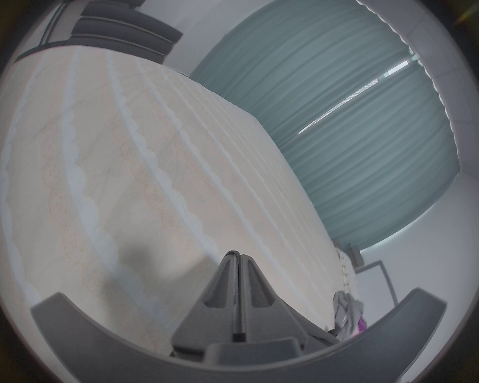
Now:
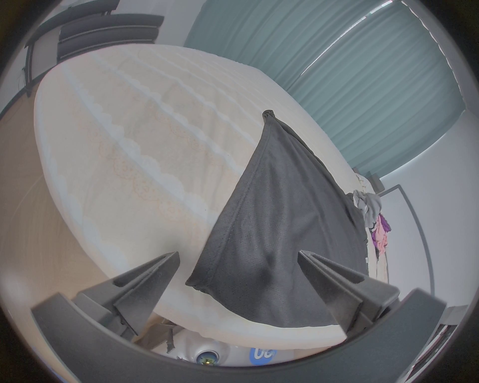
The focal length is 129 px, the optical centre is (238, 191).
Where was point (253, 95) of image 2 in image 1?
[206, 169]
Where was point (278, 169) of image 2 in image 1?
out of view
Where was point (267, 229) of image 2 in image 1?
out of view
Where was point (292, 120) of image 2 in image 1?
[274, 215]
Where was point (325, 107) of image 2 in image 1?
[316, 172]
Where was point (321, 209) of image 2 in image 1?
out of view
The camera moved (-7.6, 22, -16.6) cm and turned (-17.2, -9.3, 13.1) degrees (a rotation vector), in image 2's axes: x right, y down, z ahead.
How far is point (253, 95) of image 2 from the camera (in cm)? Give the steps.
Match in image 1: (206, 169)
Lens distortion: too large to triangulate
Depth by eye ≈ 34.5 cm
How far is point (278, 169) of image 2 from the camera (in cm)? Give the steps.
Match in image 1: out of view, so can't triangulate
Depth by eye ≈ 20.1 cm
